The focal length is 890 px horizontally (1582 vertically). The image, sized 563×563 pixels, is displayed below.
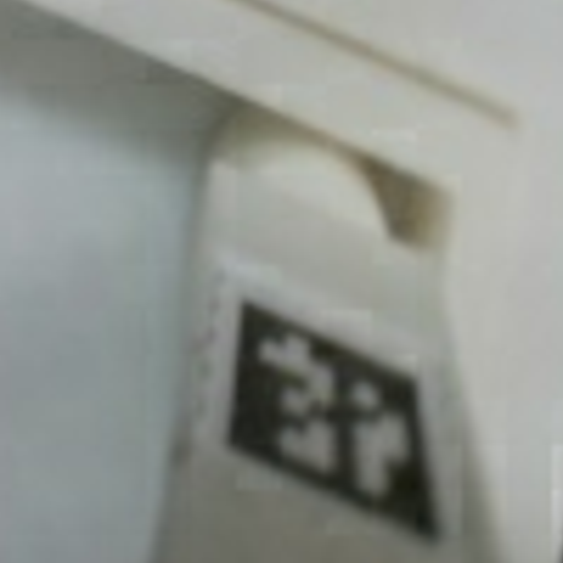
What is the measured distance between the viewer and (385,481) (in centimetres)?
8.3

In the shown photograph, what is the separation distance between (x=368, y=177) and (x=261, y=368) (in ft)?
0.155

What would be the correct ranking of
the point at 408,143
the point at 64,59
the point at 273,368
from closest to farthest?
the point at 273,368 → the point at 408,143 → the point at 64,59

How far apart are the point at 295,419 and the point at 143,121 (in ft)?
0.238

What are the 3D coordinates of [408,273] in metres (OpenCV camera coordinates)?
(0.016, -0.001, 0.114)

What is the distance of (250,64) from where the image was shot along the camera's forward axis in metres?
0.122

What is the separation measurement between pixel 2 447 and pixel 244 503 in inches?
3.79

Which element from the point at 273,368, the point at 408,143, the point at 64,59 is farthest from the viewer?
the point at 64,59

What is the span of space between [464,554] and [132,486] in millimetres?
94

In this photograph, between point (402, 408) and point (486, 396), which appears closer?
point (402, 408)

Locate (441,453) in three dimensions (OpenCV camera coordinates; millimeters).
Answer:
(16, 10, 90)

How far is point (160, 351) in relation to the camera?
0.518 ft

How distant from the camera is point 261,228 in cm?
11.2

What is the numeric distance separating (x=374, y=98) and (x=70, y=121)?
0.179ft

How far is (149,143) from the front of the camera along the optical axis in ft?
0.494

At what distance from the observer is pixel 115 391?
159mm

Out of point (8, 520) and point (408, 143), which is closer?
point (408, 143)

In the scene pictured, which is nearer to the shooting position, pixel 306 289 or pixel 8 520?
pixel 306 289

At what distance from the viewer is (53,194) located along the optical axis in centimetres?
15.1

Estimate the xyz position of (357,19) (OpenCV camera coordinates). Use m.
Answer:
(0.010, -0.020, 0.122)

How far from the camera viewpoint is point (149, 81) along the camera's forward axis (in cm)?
14.9

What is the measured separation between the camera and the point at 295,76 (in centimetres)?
12.3

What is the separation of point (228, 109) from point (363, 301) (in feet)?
0.167
